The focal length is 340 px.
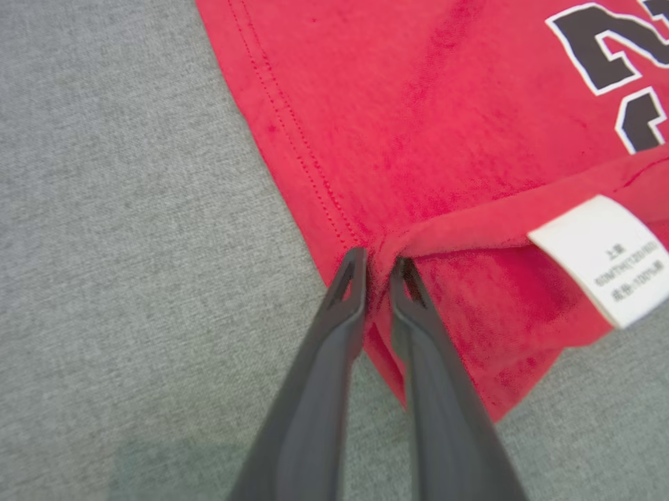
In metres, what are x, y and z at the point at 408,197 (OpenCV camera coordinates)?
(0.029, -0.021, 0.130)

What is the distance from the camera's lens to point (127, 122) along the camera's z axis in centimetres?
13.4

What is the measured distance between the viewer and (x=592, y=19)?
0.144 meters

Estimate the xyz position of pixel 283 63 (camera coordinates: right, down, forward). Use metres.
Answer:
(-0.021, -0.077, 0.137)

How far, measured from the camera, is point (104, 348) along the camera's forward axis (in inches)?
4.73

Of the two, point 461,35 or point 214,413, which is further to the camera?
point 461,35

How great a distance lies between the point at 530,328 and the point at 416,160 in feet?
0.254

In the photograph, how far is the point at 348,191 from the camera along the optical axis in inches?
5.10

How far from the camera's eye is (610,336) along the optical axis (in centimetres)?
12.3

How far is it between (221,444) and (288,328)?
0.043m

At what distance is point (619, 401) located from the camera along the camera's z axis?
12.1 cm

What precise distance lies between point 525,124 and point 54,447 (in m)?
0.211

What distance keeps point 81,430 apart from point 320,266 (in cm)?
9.5

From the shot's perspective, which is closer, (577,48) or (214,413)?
(214,413)

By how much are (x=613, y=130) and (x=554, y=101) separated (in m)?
0.030

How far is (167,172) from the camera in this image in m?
0.130

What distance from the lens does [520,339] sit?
0.117 metres

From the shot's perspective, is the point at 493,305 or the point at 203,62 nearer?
the point at 493,305

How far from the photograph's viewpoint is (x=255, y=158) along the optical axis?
131 millimetres

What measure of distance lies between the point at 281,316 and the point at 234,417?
0.036 m

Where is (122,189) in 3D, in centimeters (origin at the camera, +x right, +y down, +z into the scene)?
(-7.7, -2.3, 12.9)
